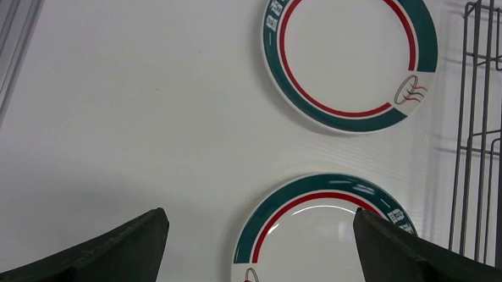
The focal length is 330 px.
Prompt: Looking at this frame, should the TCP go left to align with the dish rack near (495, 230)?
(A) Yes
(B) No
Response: B

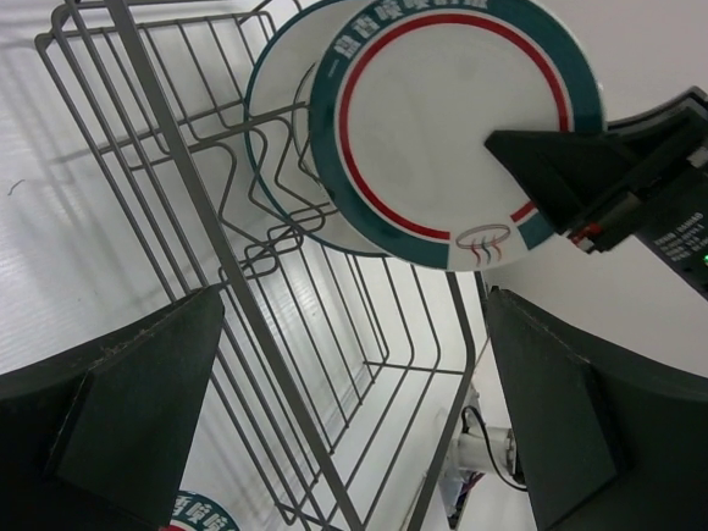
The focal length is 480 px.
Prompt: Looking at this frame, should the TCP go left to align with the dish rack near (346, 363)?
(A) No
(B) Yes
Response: B

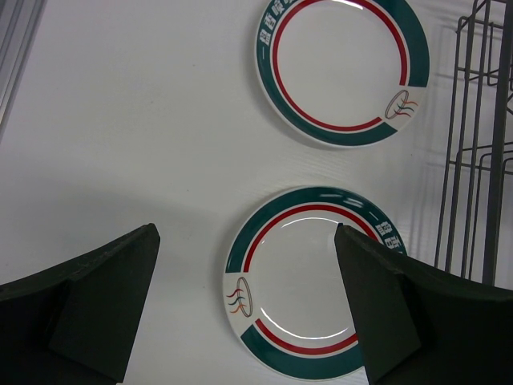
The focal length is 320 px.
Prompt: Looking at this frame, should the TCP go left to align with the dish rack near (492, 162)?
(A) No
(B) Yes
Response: A

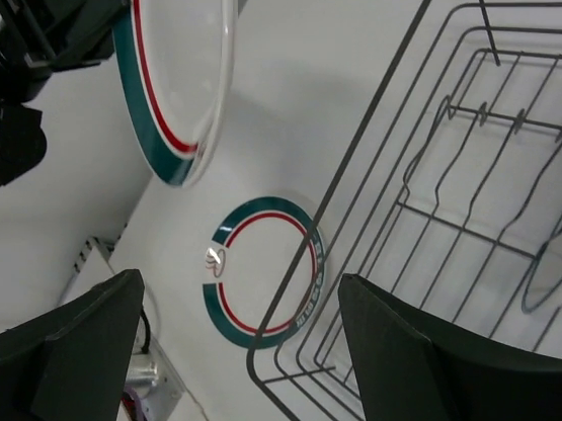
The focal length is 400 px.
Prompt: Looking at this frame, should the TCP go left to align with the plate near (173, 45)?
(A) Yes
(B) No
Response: A

